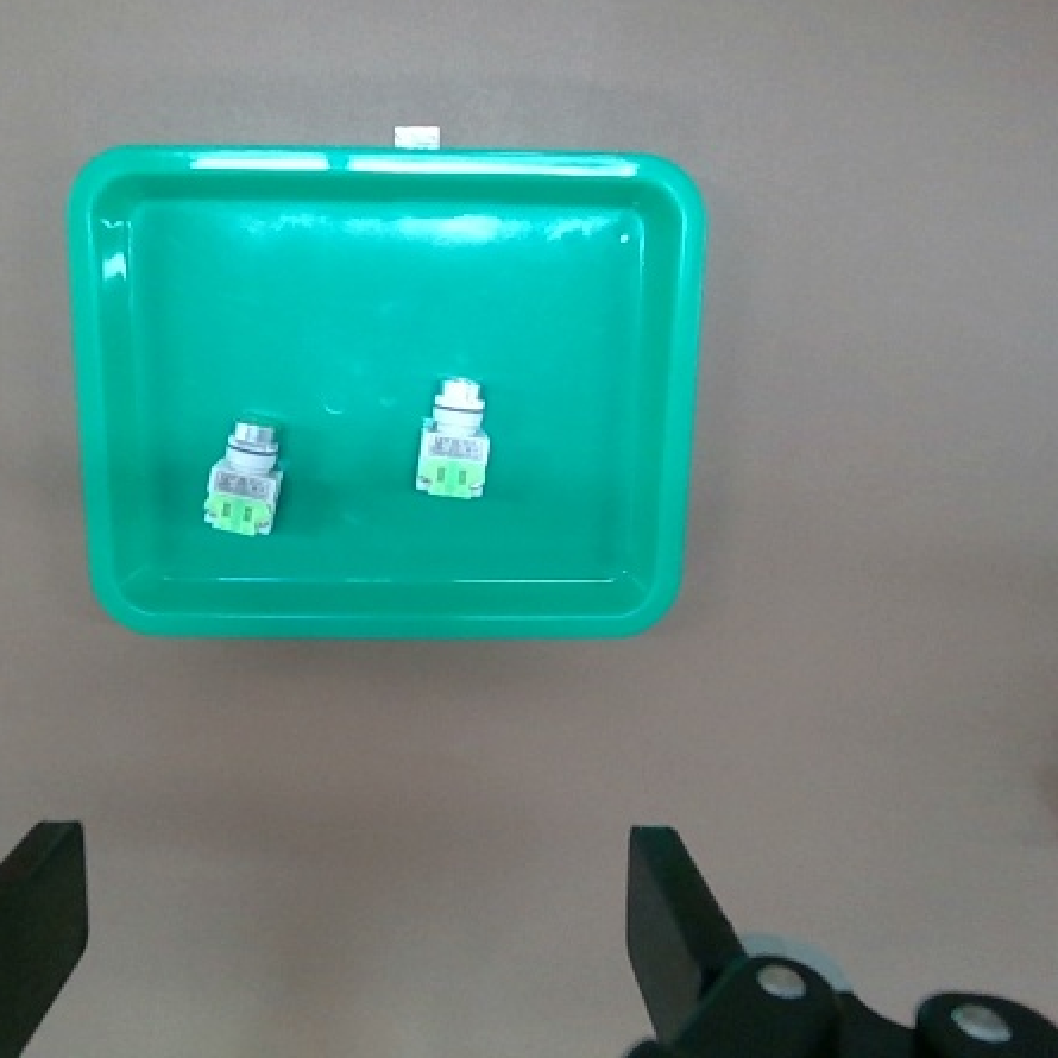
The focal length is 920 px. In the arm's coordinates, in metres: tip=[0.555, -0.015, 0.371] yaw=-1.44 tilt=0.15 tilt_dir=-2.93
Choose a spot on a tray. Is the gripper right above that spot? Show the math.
Tray: pixel (303, 291)
Going straight down, the gripper lands at: (392, 450)
Offset right in the picture ≈ -0.048 m
Offset up in the picture ≈ 0.090 m
Picture right, in the arm's axes = (cos(yaw), sin(yaw)) = (cos(-1.44), sin(-1.44)) = (0.130, -0.991)
Picture up, in the arm's axes = (-sin(yaw), cos(yaw)) = (0.991, 0.130)
Move = offset right * picture right + offset up * picture up = -0.048 * (0.130, -0.991) + 0.090 * (0.991, 0.130) = (0.083, 0.059) m
Target = tip + move = (0.555, -0.015) + (0.083, 0.059) = (0.638, 0.044) m
Length of the move = sqrt(0.083^2 + 0.059^2) = 0.102 m
Lined up (within 0.02 m)? 0.102 >= 0.02, so no
